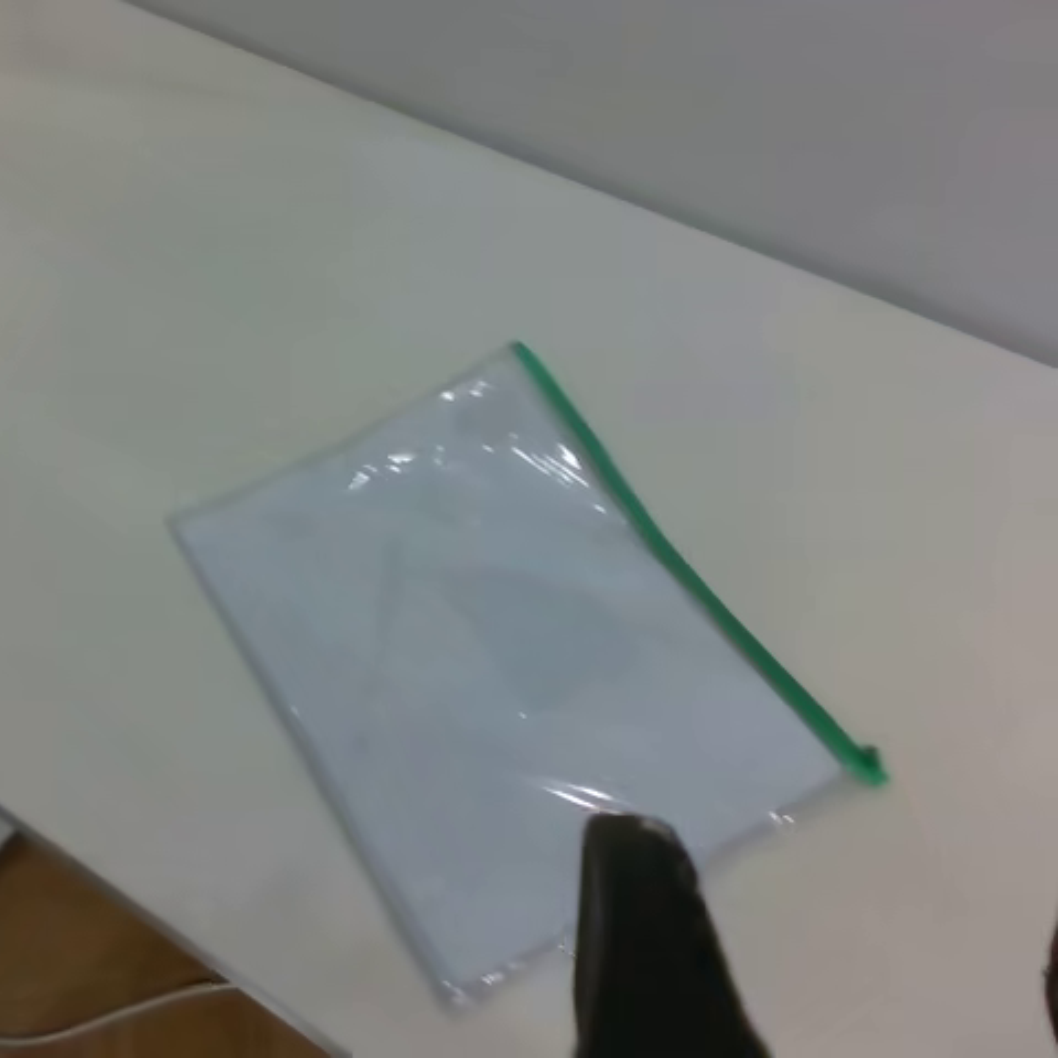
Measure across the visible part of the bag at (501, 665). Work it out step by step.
Real size ≈ 21.3 cm
Edges: (314, 773), (683, 561)
Size in the image = √((683 - 314)² + (773 - 561)²) = 426 px
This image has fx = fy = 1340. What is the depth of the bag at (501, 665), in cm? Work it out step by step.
Depth = focal length · real size / size in the image = 1340 · 21.3 / 426 = 67.0 cm
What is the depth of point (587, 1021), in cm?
9.0
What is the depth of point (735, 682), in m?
0.625
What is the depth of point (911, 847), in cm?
57.1
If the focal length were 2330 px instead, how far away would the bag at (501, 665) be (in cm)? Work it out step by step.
Depth = focal length · real size / size in the image = 2330 · 21.3 / 426 = 116.5 cm
